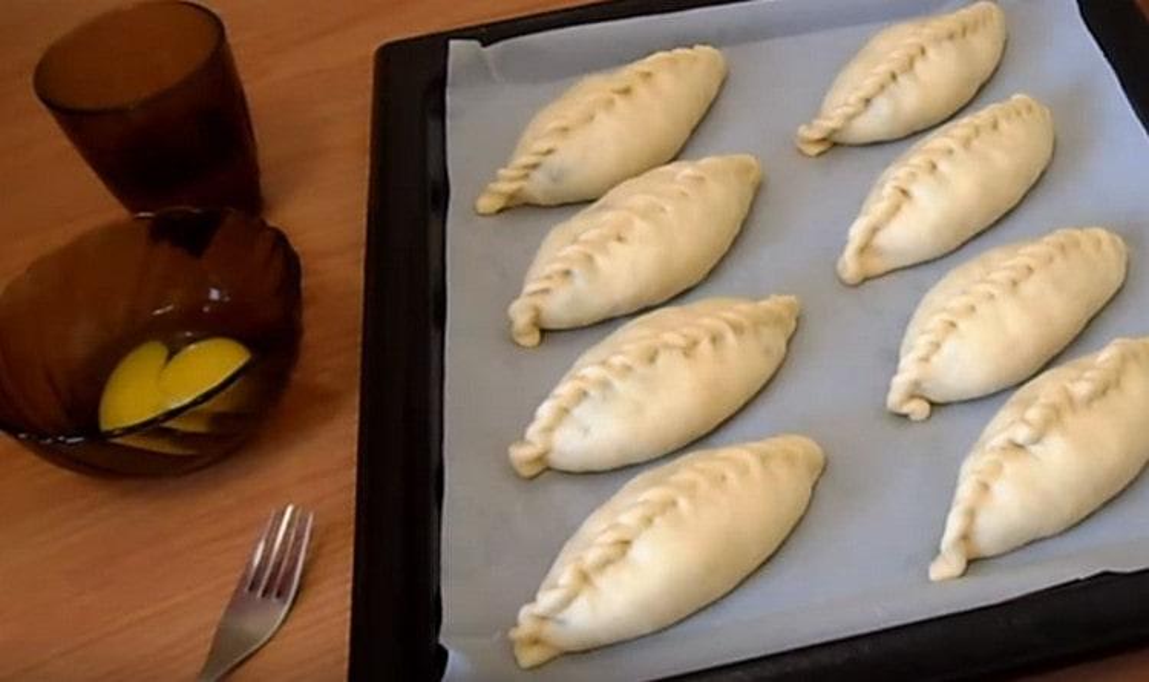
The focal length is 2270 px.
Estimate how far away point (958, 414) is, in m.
0.937
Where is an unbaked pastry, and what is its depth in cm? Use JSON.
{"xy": [670, 546], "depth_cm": 87.3}
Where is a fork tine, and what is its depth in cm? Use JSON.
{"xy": [294, 560], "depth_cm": 91.9}
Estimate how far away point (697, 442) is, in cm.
94.3
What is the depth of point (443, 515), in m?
0.916
